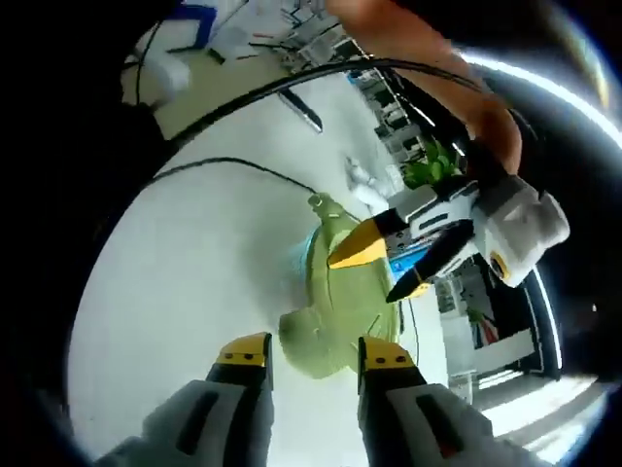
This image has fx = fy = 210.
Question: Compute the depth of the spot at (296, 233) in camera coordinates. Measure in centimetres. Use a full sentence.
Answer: The camera sees the spot at (296, 233) at a depth of 26.6 centimetres.

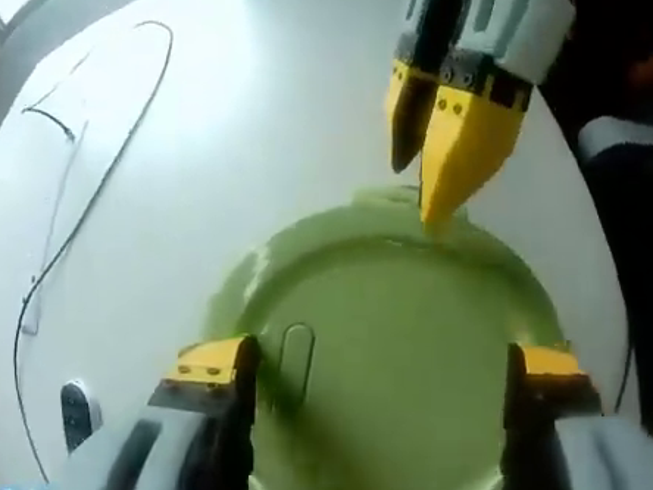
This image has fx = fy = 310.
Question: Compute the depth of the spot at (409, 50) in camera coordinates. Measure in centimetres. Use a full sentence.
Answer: The camera sees the spot at (409, 50) at a depth of 11.4 centimetres.

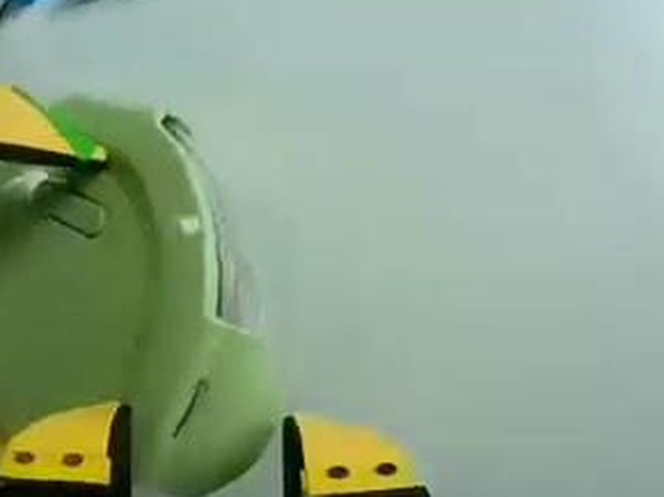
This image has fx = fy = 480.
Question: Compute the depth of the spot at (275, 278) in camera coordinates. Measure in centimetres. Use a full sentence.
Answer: The camera sees the spot at (275, 278) at a depth of 20.9 centimetres.

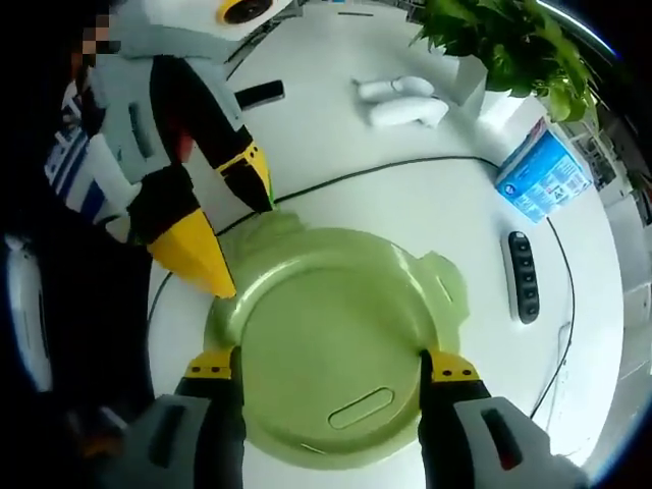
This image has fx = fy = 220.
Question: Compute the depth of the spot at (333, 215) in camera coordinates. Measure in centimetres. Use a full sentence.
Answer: The camera sees the spot at (333, 215) at a depth of 22.4 centimetres.

